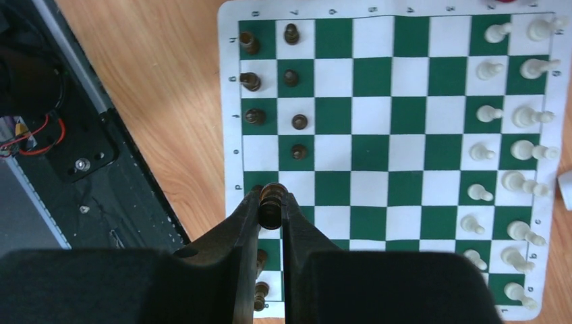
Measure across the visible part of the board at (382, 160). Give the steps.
Actual size ≈ 33.3 cm
Opposite edges: (224, 160), (557, 160)
Size in pixels = 557 − 224 = 333 px
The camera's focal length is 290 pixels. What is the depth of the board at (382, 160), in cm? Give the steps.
Depth = focal length × actual size / size in pixels = 290 × 33.3 / 333 = 29.0 cm
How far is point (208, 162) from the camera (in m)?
0.305
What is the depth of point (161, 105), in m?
0.299
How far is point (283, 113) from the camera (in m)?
0.293
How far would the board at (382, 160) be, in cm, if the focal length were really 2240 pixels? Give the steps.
Depth = focal length × actual size / size in pixels = 2240 × 33.3 / 333 = 224.0 cm
